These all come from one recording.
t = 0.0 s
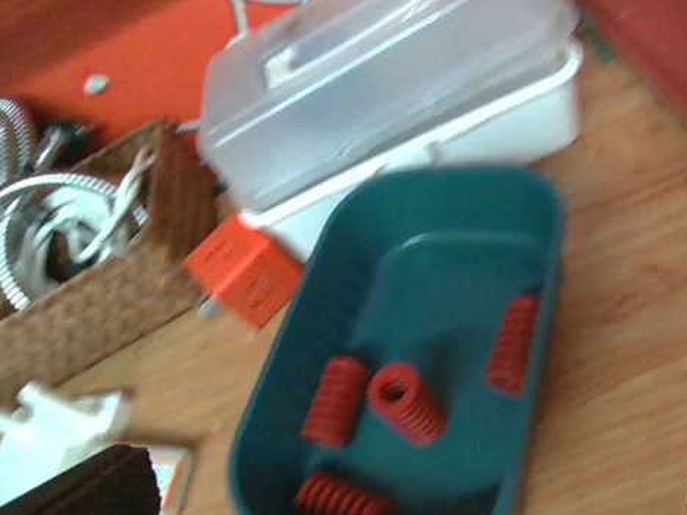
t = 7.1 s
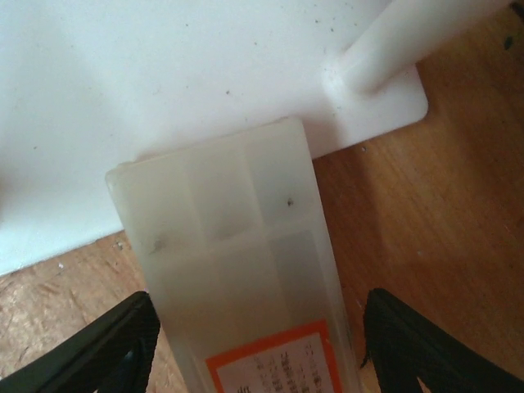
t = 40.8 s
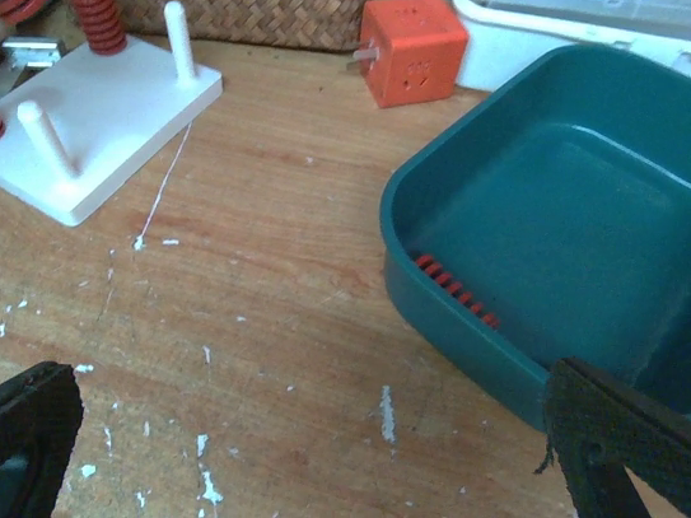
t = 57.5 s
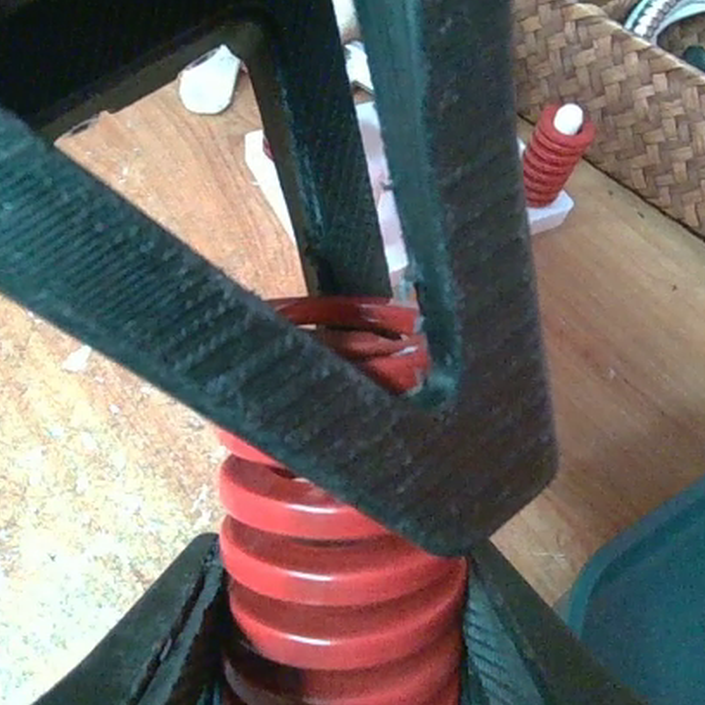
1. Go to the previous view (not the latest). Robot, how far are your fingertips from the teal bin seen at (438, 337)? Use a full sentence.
Measured at the fingertips, my distance to the teal bin seen at (438, 337) is 0.165 m.
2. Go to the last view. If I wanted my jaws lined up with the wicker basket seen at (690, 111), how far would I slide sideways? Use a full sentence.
The arm's lateral step to align the jaws with the wicker basket seen at (690, 111) is 0.184 m right.
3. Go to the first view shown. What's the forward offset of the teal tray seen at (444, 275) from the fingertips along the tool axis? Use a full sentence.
Depth-wise, along the approach, the teal tray seen at (444, 275) lies in front of the fingers by 0.296 m.
